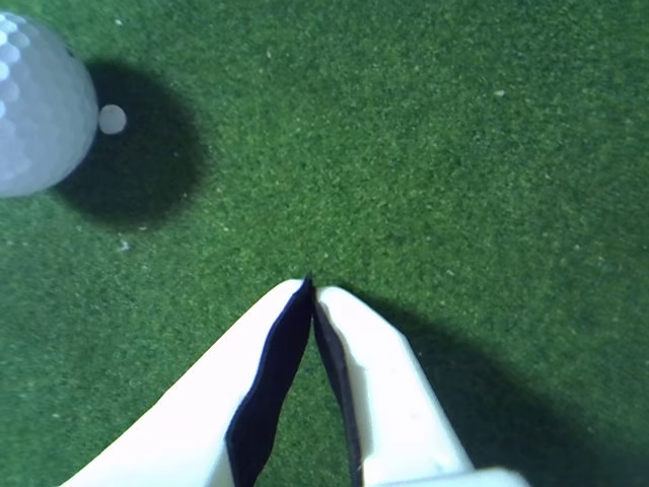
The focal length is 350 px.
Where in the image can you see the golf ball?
(35,100)

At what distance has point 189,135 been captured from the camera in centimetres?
11.3

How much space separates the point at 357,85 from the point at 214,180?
53mm

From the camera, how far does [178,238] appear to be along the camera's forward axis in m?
0.119

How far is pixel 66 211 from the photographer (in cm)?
11.8

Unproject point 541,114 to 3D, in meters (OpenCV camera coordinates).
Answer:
(0.075, -0.047, 0.108)

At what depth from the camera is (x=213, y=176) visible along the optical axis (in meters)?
0.115

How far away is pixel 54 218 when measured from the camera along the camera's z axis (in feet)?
0.390

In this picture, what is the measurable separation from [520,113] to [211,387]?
11.7cm

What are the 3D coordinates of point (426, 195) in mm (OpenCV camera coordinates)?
(42, -23, 113)

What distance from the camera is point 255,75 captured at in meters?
0.109

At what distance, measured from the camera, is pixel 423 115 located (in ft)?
0.358

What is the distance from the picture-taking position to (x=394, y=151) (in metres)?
0.111

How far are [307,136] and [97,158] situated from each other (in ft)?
0.226
